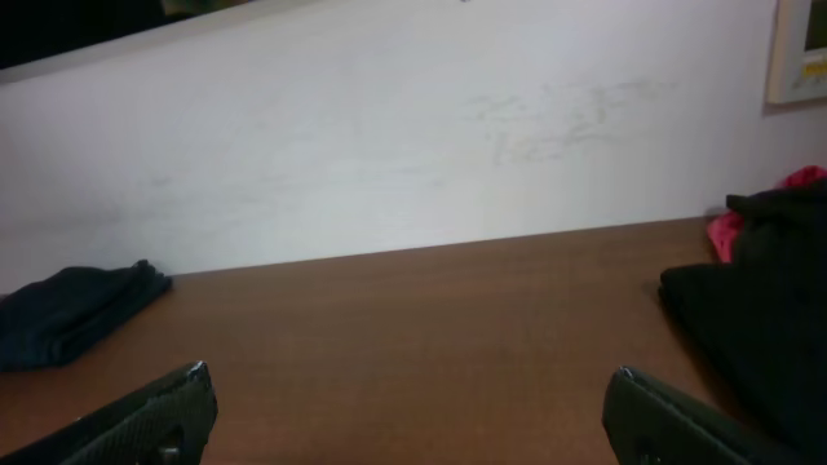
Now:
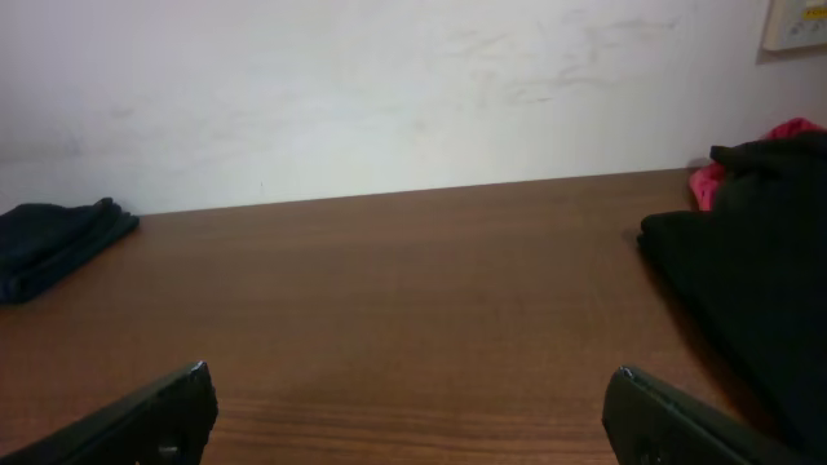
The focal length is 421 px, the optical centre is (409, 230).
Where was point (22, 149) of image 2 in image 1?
[69, 216]
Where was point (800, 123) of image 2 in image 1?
[814, 170]
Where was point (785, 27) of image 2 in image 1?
[786, 82]
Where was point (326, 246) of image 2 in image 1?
[350, 303]
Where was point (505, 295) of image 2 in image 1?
[529, 352]
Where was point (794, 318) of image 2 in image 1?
[826, 375]
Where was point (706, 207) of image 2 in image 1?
[726, 257]
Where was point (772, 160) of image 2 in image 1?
[788, 209]
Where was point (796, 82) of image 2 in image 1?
[804, 131]
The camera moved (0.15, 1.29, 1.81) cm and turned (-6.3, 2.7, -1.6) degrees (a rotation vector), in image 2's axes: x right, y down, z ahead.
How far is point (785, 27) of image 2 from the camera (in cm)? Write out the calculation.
Same point in image 1: (786, 82)
Lens distortion: small
Corrected for the turn = (786, 82) rotated by (6.3, -2.7, 1.6) degrees = (772, 46)
Parallax in y = 46 - 27 = 19 px
Pixels from centre = 46 - 230 = -184 px
Depth = (focal length · move down - pixels from centre · move ahead) / parallax = (421 · 1.29 - (-184) · 1.81) / 19 = (543.09 - (-333.04)) / 19 = 876.13 / 19 = 46.1 cm
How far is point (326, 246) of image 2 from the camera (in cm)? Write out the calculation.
Same point in image 1: (350, 303)
Lens distortion: small
Corrected for the turn = (350, 303) rotated by (6.3, -2.7, 1.6) degrees = (329, 254)
Parallax in y = 254 - 246 = 8 px, too small to triangulate
Depth by eye ≈ 52.8 cm
